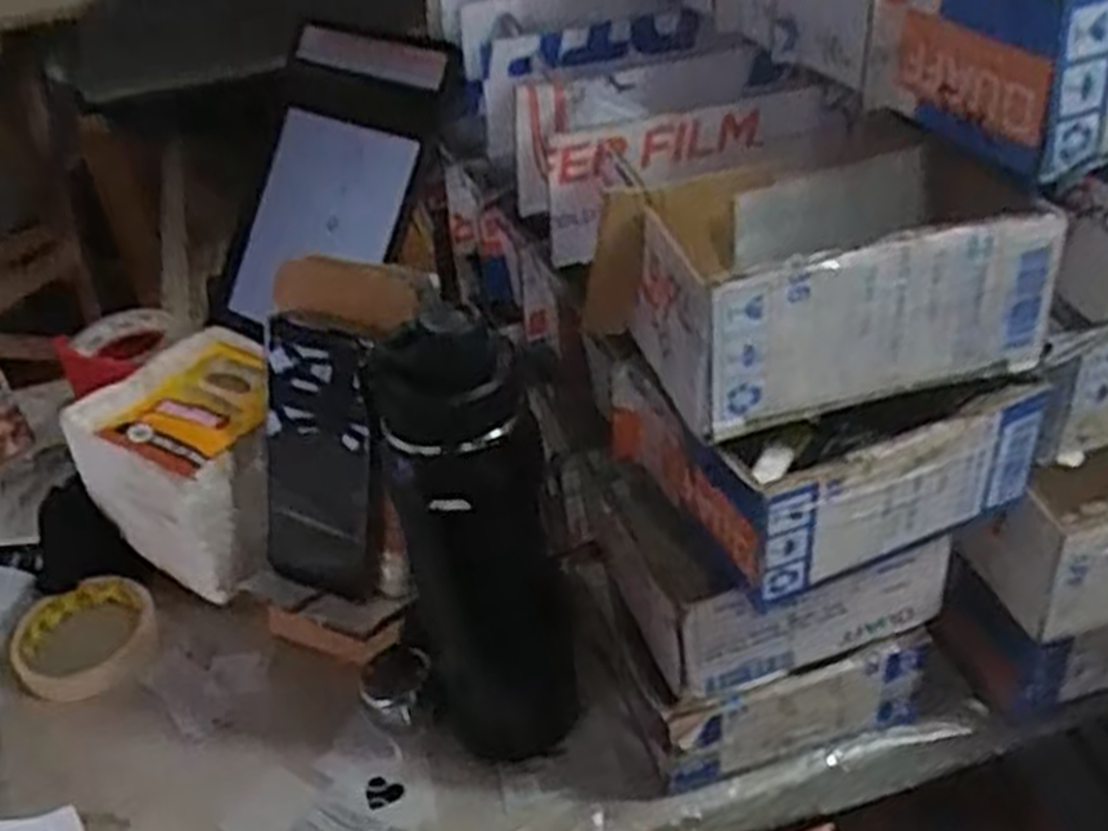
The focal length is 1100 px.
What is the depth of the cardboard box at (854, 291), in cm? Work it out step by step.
Edge pixels: (583, 322), (1066, 238)
Physical span: about 21.1 cm
Span in the image = sqrt((1066 - 583)^2 + (322 - 238)^2) = 490 px
Depth = focal length * physical span / span in the image = 1100 * 21.1 / 490 = 47.4 cm
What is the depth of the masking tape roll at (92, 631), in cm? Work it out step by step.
Edge pixels: (9, 641), (158, 641)
Physical span: about 9.7 cm
Span in the image = 158 - 9 = 149 px
Depth = focal length * physical span / span in the image = 1100 * 9.7 / 149 = 71.6 cm
